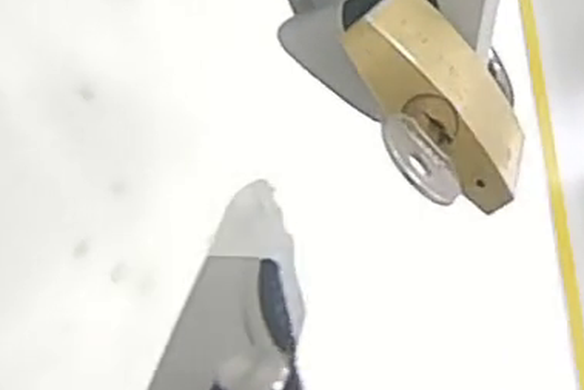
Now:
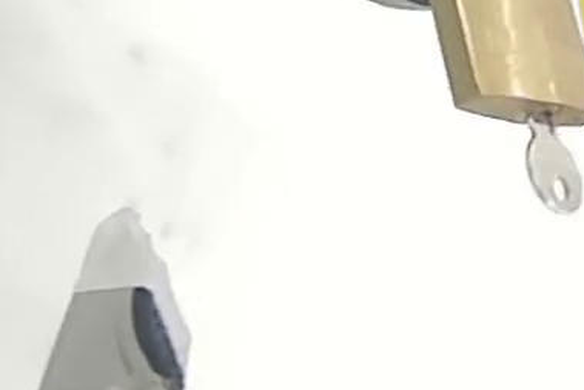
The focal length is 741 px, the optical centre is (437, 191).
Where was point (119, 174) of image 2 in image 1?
[70, 216]
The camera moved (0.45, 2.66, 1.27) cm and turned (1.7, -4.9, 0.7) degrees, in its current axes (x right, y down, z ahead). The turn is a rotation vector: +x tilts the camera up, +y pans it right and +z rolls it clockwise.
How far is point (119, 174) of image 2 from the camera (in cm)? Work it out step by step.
Match in image 1: (70, 216)
Lens distortion: too large to triangulate
Estimated depth ≈ 28.3 cm
